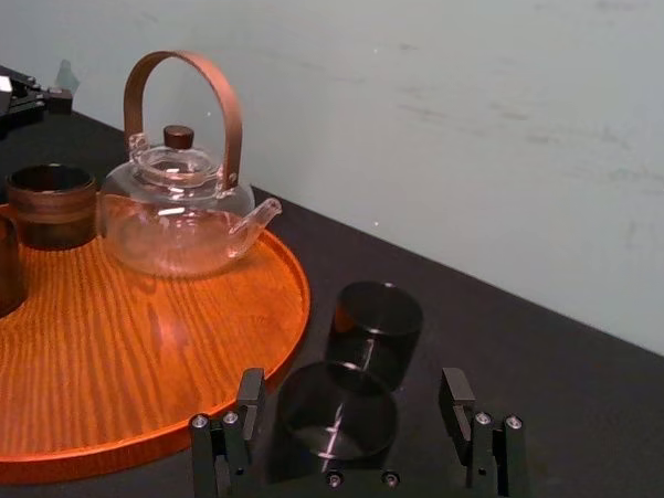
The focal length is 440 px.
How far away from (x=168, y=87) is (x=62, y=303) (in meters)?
0.44

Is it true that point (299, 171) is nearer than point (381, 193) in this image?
No

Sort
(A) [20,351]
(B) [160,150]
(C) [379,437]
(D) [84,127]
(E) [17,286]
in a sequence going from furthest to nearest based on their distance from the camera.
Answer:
(D) [84,127]
(B) [160,150]
(E) [17,286]
(A) [20,351]
(C) [379,437]

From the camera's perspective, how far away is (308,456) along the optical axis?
8.18 inches

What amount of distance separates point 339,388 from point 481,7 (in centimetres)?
38.2

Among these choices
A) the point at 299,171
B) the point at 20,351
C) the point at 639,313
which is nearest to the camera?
the point at 20,351

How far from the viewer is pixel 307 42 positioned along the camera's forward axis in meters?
0.53

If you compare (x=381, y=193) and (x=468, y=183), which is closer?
(x=468, y=183)

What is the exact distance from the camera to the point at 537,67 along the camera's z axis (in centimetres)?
41.3

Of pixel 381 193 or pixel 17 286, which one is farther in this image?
pixel 381 193

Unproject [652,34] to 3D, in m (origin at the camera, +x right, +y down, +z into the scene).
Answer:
(0.272, -0.182, 0.363)

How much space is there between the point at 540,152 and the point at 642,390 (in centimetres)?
24.0

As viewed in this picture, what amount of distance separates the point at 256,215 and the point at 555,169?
0.30 meters

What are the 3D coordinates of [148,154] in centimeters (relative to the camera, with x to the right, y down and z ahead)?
(-16.3, -8.5, 38.9)

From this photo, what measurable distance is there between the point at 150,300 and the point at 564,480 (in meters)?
0.33

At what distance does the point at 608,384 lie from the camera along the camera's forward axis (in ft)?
1.23

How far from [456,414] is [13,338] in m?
0.31

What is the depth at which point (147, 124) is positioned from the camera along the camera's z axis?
0.72 m

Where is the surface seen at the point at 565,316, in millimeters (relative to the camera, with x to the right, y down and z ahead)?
(253, 73, 466)

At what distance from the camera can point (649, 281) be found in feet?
1.40

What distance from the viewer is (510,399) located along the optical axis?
1.114 feet

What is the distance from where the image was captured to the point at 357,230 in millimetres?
563

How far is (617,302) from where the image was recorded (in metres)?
0.45
